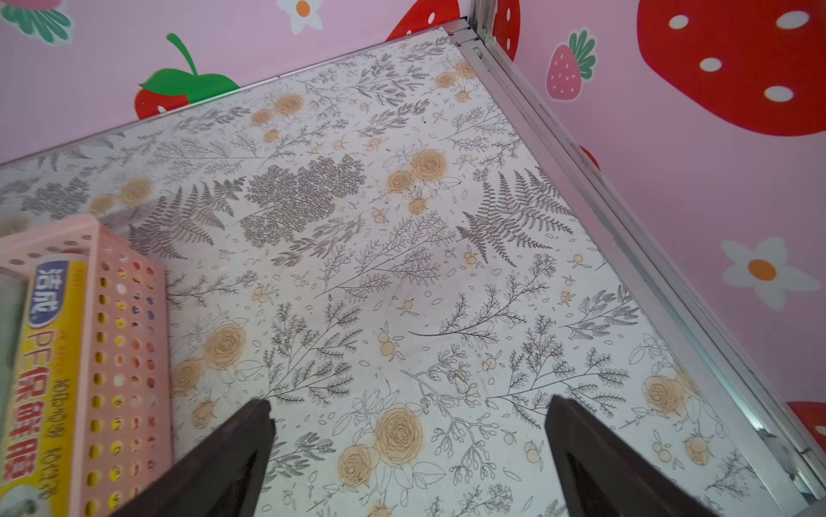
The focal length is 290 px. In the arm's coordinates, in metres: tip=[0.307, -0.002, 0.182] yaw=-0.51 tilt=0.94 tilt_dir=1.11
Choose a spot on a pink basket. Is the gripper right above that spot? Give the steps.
Pink basket: at (121, 455)
Where the gripper would land: (422, 418)
Gap right in the picture ~ -0.221 m
Gap up in the picture ~ -0.024 m
Picture right, in the arm's axes = (cos(yaw), sin(yaw)) = (cos(-0.51), sin(-0.51)) = (0.873, -0.488)
Picture up, in the arm's axes = (-sin(yaw), cos(yaw)) = (0.488, 0.873)
Move = gap right * picture right + gap up * picture up = -0.221 * (0.873, -0.488) + (-0.024) * (0.488, 0.873) = (-0.205, 0.087) m
Goal = tip + move = (0.307, -0.002) + (-0.205, 0.087) = (0.102, 0.085) m
Length of the move = sqrt((-0.205)**2 + 0.087**2) = 0.223 m
Lined up (within 0.02 m)? 0.223 >= 0.02, so no
